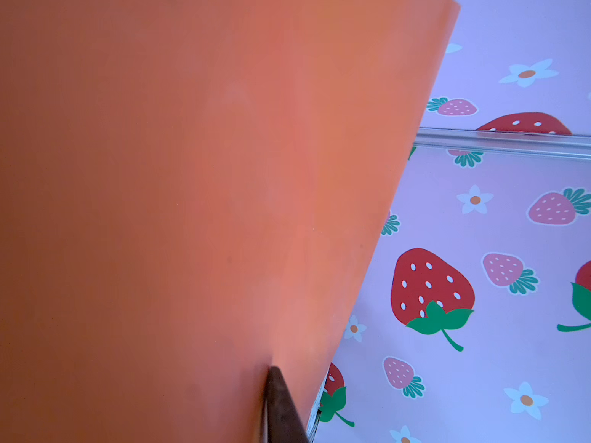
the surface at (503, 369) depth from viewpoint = 595mm
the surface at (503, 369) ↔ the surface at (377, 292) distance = 272mm
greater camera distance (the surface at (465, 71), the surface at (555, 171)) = the surface at (555, 171)
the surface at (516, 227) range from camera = 623mm
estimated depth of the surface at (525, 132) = 611mm
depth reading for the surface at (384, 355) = 671mm
